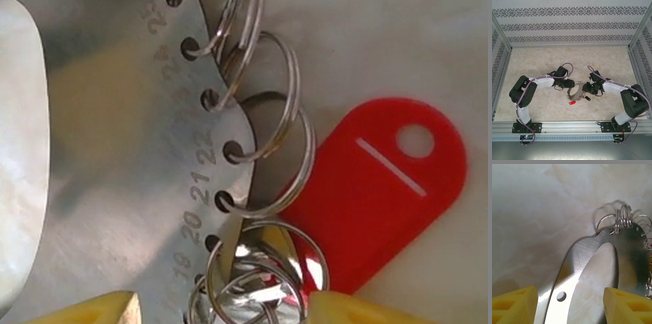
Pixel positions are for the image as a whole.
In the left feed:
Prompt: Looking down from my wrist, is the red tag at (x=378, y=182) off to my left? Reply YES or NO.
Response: NO

